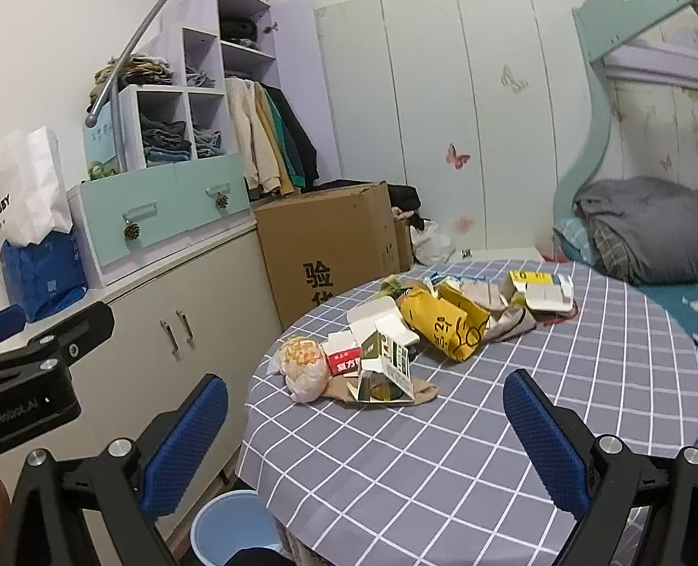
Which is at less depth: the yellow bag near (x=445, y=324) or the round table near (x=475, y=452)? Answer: The round table, by the look of it.
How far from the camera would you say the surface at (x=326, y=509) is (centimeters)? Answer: Looks like 21.4 cm.
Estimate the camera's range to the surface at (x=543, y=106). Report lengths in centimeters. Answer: It's about 133.4 cm away.
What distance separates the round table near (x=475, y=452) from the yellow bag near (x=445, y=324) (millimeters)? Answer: Estimated: 142 mm.
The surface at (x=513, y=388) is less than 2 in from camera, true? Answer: no
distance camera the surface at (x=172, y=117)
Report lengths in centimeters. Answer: 105.7 cm or so.
